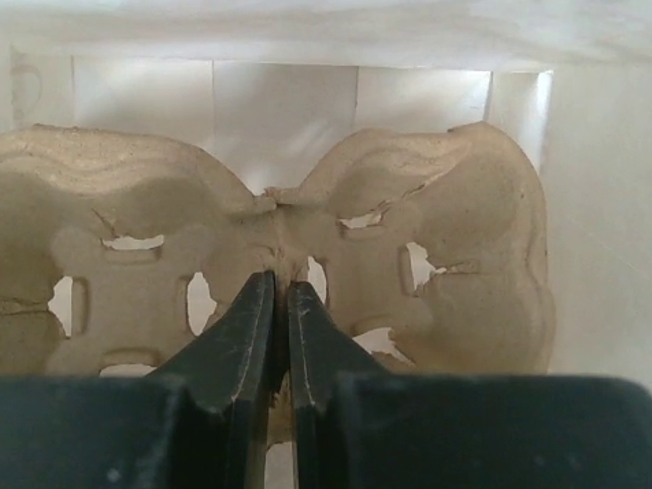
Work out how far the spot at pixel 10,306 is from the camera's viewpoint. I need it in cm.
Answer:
Close to 16 cm.
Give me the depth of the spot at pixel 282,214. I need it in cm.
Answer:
The camera is 15 cm from the spot at pixel 282,214.
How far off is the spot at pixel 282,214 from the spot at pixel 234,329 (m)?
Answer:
Approximately 0.06 m.
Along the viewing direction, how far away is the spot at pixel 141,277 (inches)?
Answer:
That's 6 in.
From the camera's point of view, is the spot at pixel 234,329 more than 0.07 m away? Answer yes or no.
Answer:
yes
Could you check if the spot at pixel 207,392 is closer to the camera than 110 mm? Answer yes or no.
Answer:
yes
